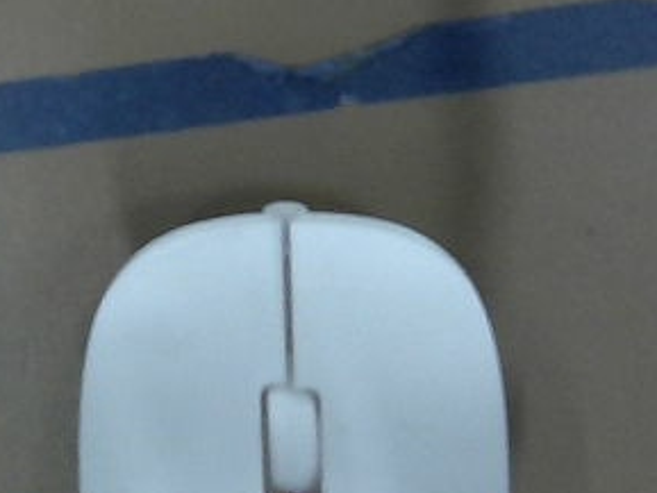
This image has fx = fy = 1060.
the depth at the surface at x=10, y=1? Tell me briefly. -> It's about 5.4 inches away.
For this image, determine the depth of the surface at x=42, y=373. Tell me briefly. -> Somewhere near 6.2 inches.
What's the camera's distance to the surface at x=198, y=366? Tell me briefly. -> 5.4 inches or so.
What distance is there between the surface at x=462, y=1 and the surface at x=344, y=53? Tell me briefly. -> About 0.7 inches.
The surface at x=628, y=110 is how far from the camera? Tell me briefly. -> That's 5.8 inches.
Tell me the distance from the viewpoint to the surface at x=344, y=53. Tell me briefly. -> I'd estimate 5.6 inches.
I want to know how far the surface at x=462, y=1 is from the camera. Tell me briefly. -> 5.5 inches, roughly.
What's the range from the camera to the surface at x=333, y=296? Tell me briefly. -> 5.4 inches from the camera.
